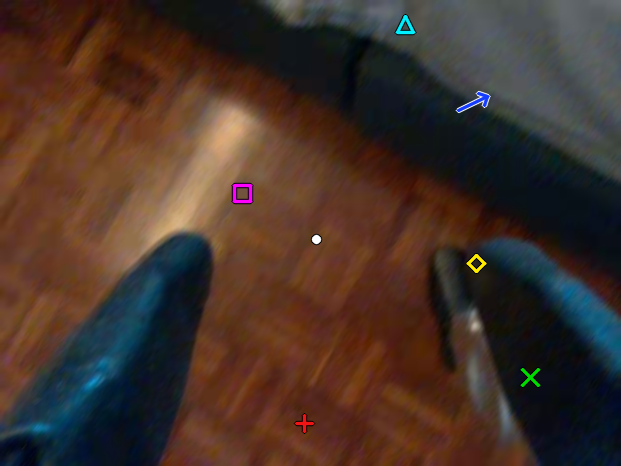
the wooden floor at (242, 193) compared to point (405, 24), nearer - point (405, 24)
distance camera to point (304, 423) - 26 in
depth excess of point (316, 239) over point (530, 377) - 24 in
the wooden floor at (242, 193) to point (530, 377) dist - 26 in
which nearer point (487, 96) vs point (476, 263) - point (476, 263)
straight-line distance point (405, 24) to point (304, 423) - 24 in
